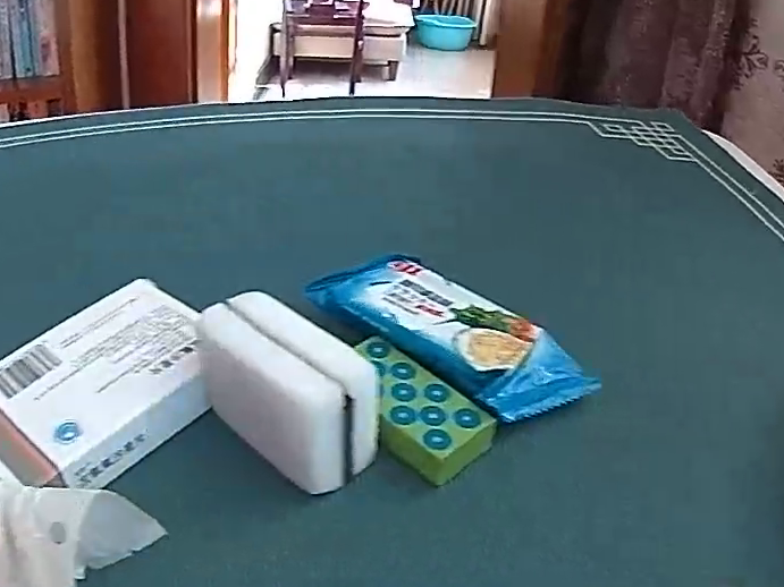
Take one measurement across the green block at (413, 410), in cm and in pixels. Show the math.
True span ≈ 3.2 cm
Opposite edges: (385, 449), (436, 379)
Apparent span = √((436 − 385)² + (449 − 379)²) = 87 px
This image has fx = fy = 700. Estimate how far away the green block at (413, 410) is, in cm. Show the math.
Distance from the camera = focal length × true span ÷ apparent span = 700 × 3.2 ÷ 87 = 25.7 cm
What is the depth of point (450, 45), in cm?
357.5
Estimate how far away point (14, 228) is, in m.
0.331
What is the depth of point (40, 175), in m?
0.376
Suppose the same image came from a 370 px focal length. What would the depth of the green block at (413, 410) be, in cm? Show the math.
Distance from the camera = focal length × true span ÷ apparent span = 370 × 3.2 ÷ 87 = 13.6 cm
